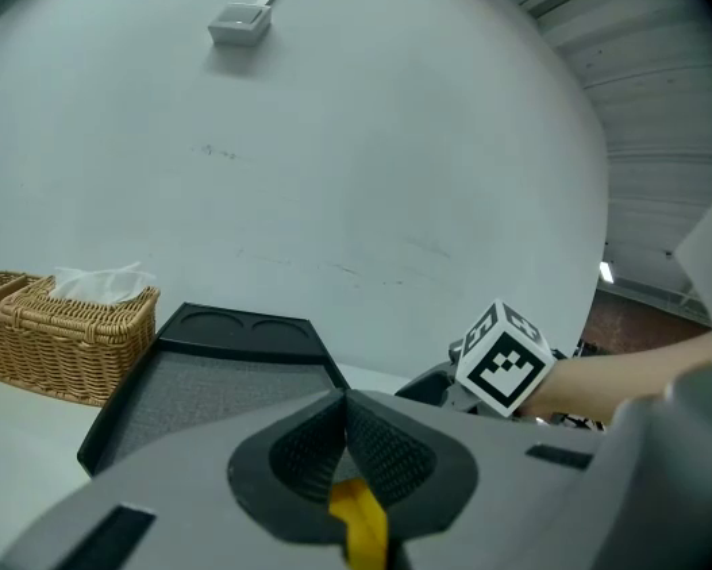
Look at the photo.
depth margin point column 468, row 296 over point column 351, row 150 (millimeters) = 150
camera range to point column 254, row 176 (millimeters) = 283
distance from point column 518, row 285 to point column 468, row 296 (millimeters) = 228
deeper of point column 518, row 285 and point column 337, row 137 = point column 518, row 285
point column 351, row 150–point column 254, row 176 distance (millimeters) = 170
